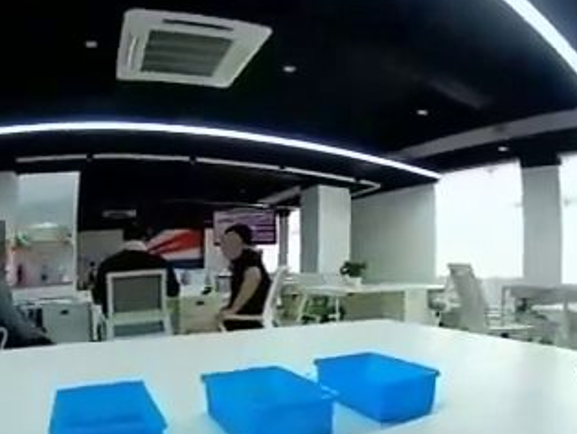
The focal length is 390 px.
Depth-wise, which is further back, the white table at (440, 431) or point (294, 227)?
point (294, 227)

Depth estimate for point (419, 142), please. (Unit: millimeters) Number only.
4639

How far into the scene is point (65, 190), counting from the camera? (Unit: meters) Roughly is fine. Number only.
3.69

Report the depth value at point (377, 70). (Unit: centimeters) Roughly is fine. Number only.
305

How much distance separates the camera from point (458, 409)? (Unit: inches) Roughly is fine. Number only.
18

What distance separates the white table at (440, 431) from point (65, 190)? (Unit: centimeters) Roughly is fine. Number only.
423

